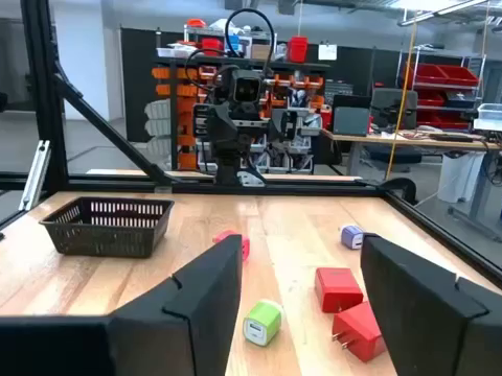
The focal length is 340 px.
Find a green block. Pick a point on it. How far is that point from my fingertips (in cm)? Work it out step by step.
Where the fingertips would meet: at (301, 247), depth ~ 10.9 cm
Green block: at (260, 322), depth ~ 32.5 cm
Ahead = object depth - fingertip depth = 32.5 - 10.9 = 21.6 cm
Right of the fingertips ~ -1.8 cm
Down from the fingertips ~ 10.9 cm
Total distance = sqrt(ahead**2 + right**2 + down**2) = sqrt(21.6**2 + (-1.8)**2 + 10.9**2) = 24.3 cm
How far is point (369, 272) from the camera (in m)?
0.096
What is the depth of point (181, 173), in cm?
84.1
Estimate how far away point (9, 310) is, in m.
0.352
